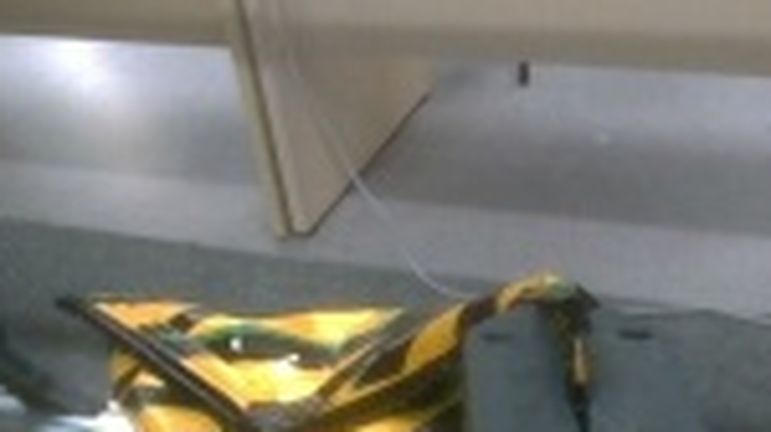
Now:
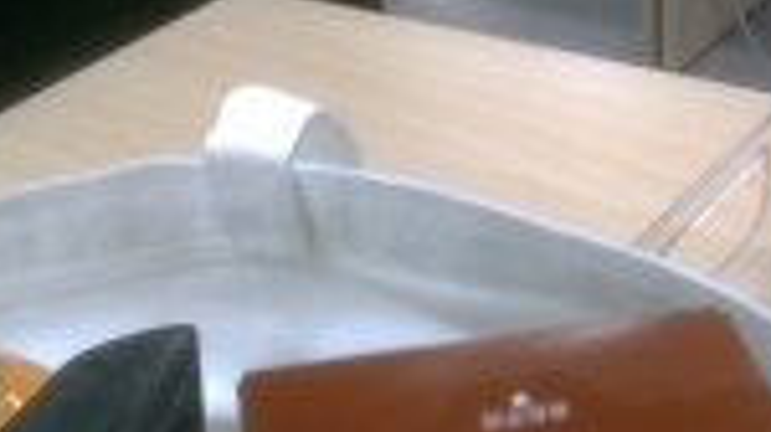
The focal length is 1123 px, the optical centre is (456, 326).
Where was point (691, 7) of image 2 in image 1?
[311, 164]
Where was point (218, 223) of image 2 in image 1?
out of view
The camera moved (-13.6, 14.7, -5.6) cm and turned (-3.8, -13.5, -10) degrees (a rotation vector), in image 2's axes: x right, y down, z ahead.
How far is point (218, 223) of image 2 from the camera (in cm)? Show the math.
Same point in image 1: out of view, so can't triangulate
Estimated depth ≈ 26.9 cm
